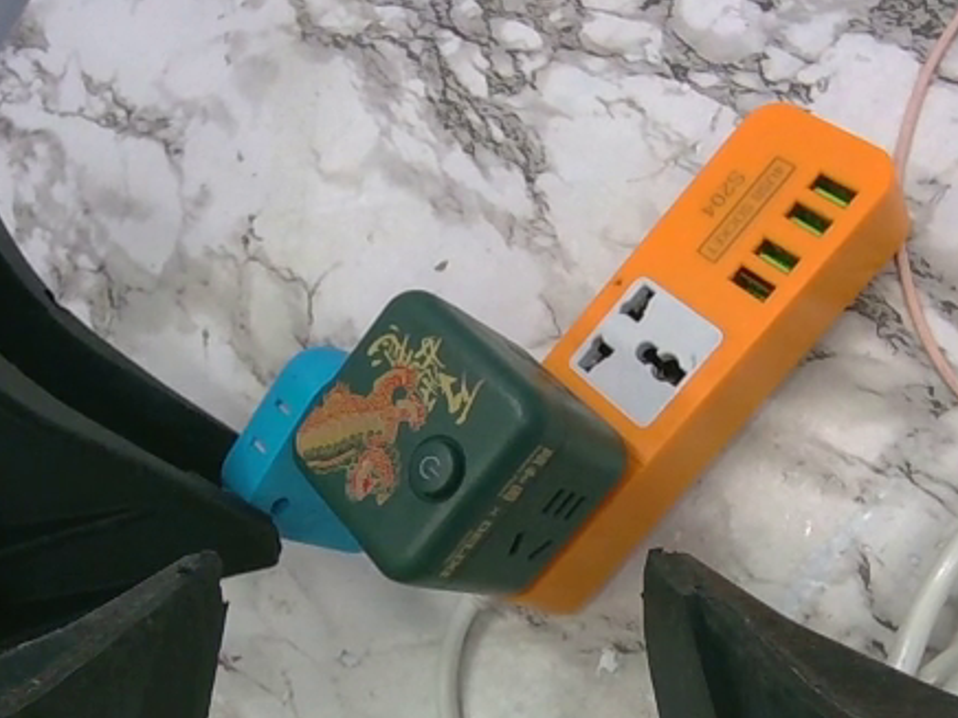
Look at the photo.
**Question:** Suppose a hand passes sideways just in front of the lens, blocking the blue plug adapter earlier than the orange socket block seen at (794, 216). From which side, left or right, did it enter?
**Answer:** left

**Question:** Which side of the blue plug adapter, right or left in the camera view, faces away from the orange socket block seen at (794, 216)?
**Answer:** left

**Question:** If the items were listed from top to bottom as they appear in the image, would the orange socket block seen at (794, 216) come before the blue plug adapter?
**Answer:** yes

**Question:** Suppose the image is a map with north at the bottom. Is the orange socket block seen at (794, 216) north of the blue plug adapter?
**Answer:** no

